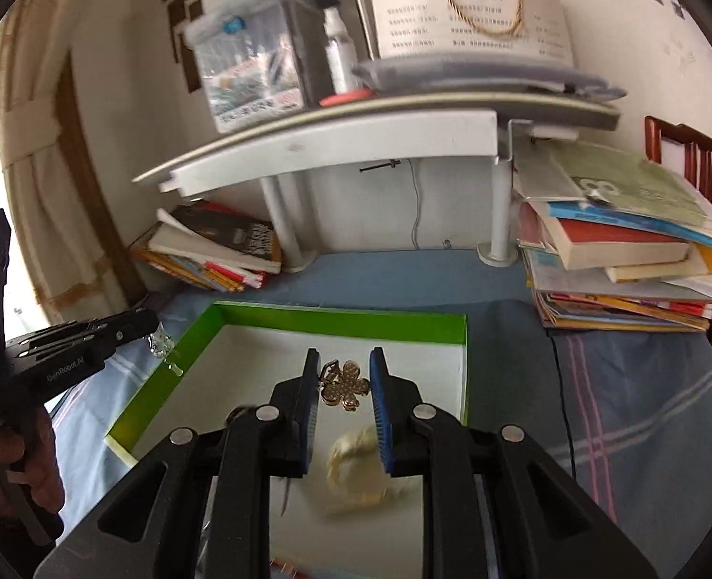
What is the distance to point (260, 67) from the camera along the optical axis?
247mm

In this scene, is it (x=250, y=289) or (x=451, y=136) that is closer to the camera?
(x=451, y=136)

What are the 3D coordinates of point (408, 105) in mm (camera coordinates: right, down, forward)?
(31, -107, 144)

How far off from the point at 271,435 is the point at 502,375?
24.5cm

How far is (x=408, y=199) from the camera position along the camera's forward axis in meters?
0.464

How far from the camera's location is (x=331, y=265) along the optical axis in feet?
1.640

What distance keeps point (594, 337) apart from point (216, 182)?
1.303ft

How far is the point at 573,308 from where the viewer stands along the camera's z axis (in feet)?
0.853

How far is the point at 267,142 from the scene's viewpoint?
0.561 ft

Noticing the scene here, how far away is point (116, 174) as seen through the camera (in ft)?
1.287

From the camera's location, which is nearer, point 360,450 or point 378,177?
point 360,450

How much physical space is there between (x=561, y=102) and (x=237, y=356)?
1.256 ft

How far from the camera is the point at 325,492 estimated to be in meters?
0.187

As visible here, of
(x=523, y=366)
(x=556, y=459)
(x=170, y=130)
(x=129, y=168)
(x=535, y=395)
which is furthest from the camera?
(x=170, y=130)

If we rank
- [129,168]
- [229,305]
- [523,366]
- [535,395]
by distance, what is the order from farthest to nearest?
[129,168]
[229,305]
[523,366]
[535,395]

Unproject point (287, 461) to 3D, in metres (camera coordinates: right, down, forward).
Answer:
(-0.017, 0.045, 0.065)

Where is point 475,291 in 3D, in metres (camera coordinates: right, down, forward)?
(0.158, 0.003, 0.364)

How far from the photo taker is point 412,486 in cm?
17.6

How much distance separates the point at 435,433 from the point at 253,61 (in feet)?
1.215

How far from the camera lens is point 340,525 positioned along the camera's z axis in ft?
0.534

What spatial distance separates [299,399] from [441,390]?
184mm

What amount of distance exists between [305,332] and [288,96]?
10.23 inches

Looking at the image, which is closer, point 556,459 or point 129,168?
point 556,459
